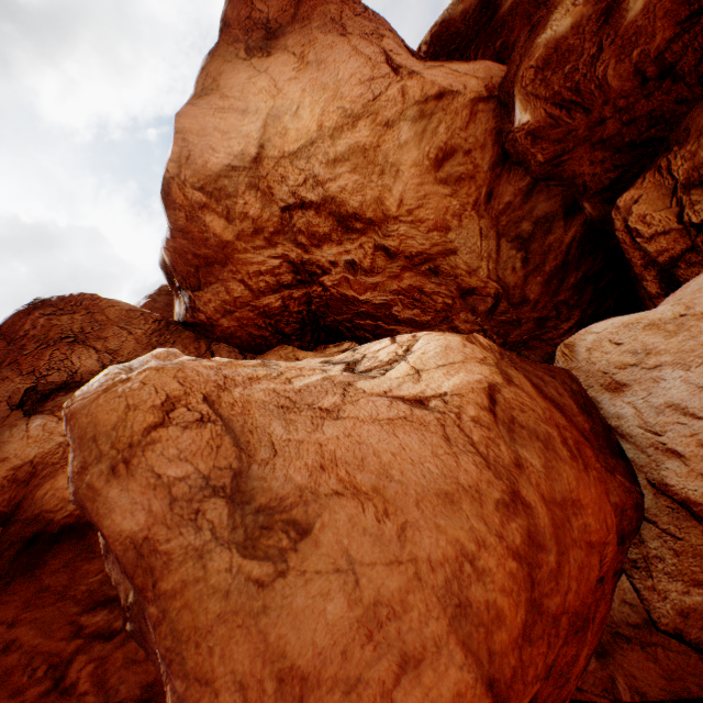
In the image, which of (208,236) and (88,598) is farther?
(208,236)

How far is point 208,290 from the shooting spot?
64.2 ft

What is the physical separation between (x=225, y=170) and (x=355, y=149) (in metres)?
5.76

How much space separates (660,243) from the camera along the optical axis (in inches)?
424

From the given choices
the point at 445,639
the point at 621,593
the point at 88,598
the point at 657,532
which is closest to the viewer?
the point at 445,639

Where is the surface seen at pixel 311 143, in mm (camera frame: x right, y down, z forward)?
(-1617, -8397, 14180)

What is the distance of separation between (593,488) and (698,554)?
2.58 meters

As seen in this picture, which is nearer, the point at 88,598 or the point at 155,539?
the point at 155,539

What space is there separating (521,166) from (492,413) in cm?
1382

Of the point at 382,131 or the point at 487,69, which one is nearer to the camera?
the point at 382,131

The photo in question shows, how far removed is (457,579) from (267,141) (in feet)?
53.0

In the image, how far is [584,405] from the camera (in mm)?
7480

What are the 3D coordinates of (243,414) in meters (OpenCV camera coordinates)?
(-1.67, 0.98, 5.44)

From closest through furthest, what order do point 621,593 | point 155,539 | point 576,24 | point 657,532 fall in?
point 155,539
point 657,532
point 621,593
point 576,24

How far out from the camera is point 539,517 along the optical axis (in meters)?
4.54

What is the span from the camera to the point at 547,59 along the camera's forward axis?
12414mm

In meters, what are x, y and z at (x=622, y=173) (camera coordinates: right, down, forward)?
(10.64, -7.01, 13.81)

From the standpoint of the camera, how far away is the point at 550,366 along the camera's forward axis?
8336 mm

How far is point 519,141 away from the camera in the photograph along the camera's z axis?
14.3 meters

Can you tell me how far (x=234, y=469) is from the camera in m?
4.88

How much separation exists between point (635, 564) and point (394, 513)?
620 centimetres

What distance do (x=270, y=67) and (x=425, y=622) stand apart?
769 inches

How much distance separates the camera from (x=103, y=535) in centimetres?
410
